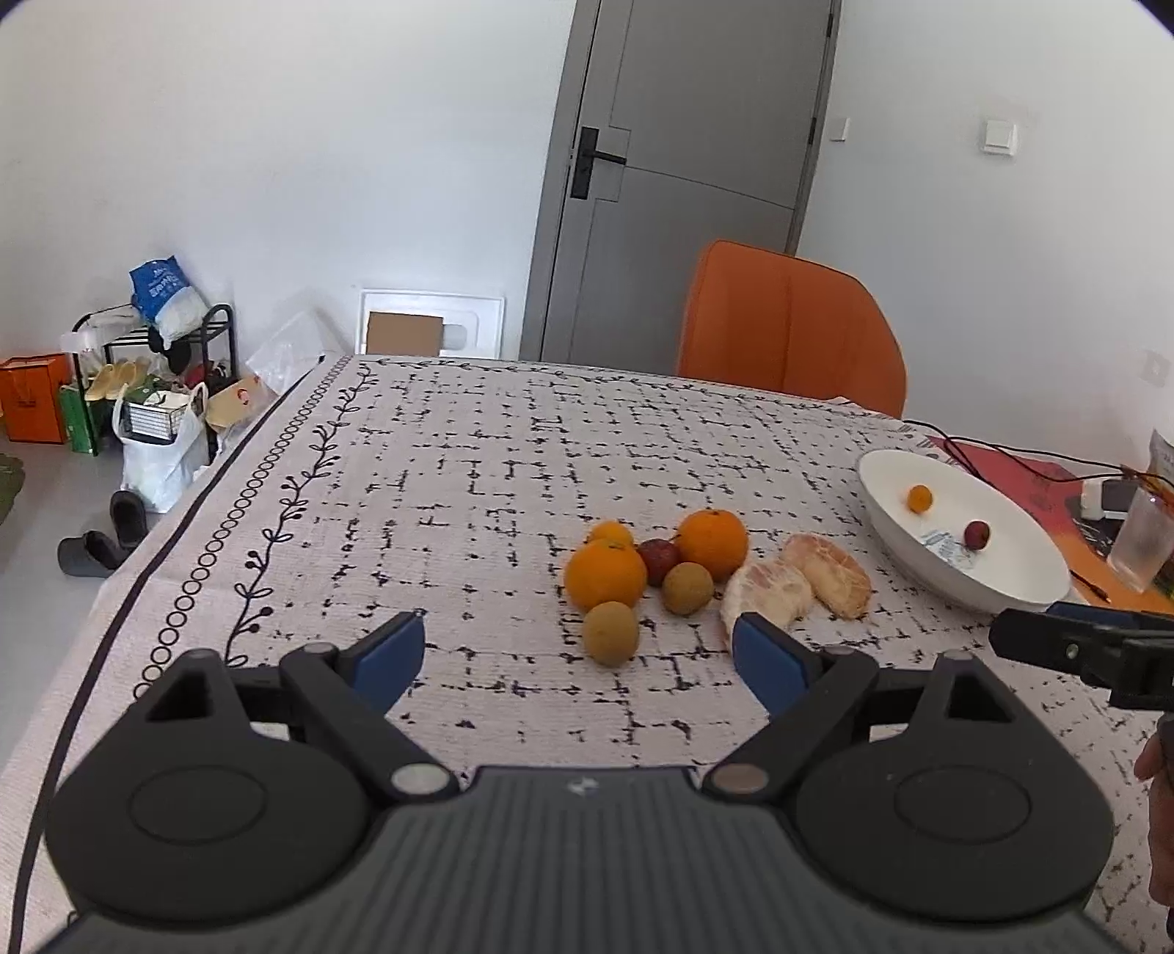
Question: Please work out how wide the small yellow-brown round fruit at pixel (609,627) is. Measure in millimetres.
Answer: 24 mm

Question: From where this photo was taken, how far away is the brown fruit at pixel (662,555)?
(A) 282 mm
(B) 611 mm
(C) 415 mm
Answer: A

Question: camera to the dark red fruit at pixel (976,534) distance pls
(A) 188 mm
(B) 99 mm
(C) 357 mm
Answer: C

